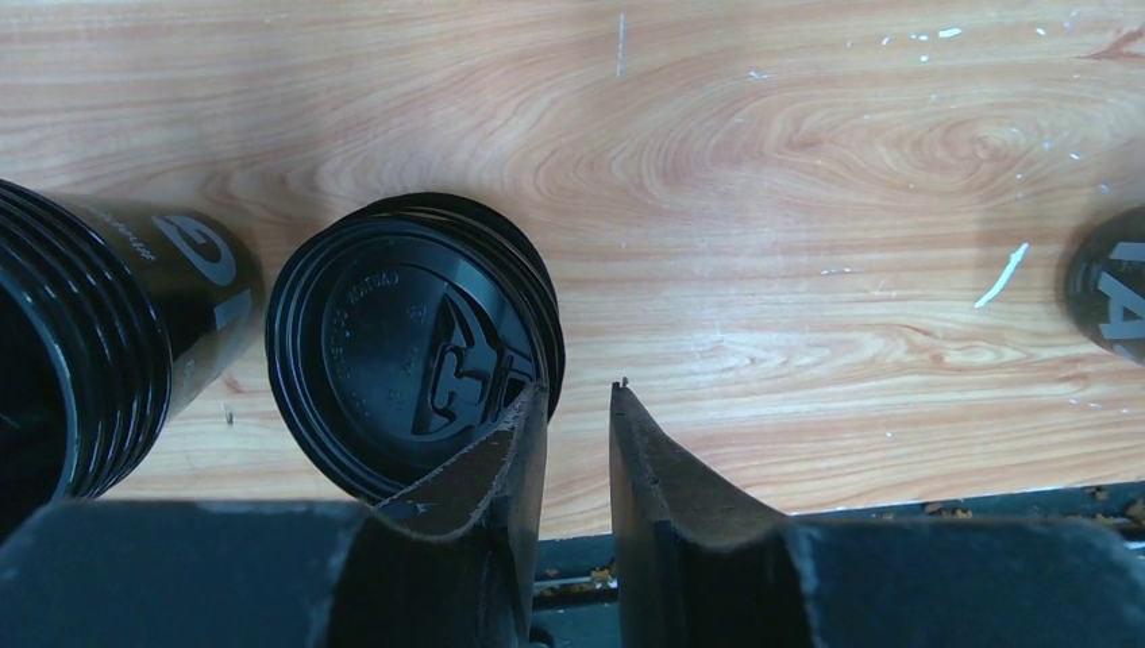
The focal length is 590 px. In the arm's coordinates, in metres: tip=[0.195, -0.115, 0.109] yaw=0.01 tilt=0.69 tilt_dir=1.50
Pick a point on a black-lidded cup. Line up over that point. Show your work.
Black-lidded cup: at (132, 290)
Where the gripper would land: (562, 322)
Error right in the image ≈ -0.107 m
Error up in the image ≈ 0.026 m
Image right, in the arm's axes = (cos(yaw), sin(yaw)) = (cos(0.01), sin(0.01)) = (1.000, 0.010)
Image up, in the arm's axes = (-sin(yaw), cos(yaw)) = (-0.010, 1.000)
Move = error right * image right + error up * image up = -0.107 * (1.000, 0.010) + 0.026 * (-0.010, 1.000) = (-0.107, 0.025) m
New position = tip + move = (0.195, -0.115) + (-0.107, 0.025) = (0.088, -0.090) m
Distance to move = sqrt((-0.107)^2 + 0.025^2) = 0.110 m
Lined up before the move (within 0.02 m)? 0.110 >= 0.02, so no
